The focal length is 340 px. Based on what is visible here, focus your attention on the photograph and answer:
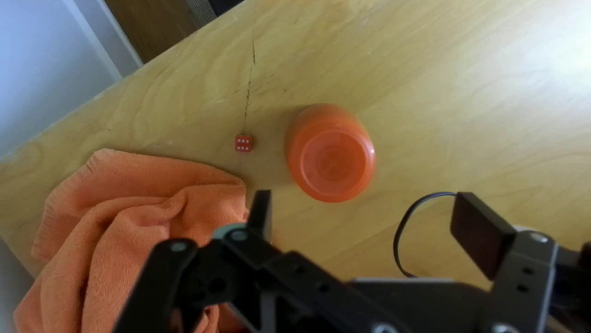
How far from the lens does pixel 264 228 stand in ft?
0.42

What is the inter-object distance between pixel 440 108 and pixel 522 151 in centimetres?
9.4

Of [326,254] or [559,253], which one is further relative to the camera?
[326,254]

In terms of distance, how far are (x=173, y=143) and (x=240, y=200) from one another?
0.298ft

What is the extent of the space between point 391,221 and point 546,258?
9.93 inches

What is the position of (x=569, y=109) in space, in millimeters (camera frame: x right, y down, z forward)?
(263, -56, 328)

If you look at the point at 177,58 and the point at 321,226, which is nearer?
the point at 177,58

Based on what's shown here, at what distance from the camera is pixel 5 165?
348mm

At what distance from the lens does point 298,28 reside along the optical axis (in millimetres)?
317

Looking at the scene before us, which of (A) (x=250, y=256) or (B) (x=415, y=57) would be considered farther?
(B) (x=415, y=57)

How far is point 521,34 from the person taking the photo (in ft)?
1.03

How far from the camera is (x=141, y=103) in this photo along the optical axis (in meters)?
0.33

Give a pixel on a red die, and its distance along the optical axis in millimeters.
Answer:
(244, 143), 325 millimeters

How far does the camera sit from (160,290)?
89 millimetres

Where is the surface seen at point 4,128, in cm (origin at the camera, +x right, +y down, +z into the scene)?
(-43.5, -5.8, 50.3)

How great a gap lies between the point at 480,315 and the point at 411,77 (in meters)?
0.28

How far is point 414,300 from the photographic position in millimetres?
89

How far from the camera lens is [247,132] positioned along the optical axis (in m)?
0.34
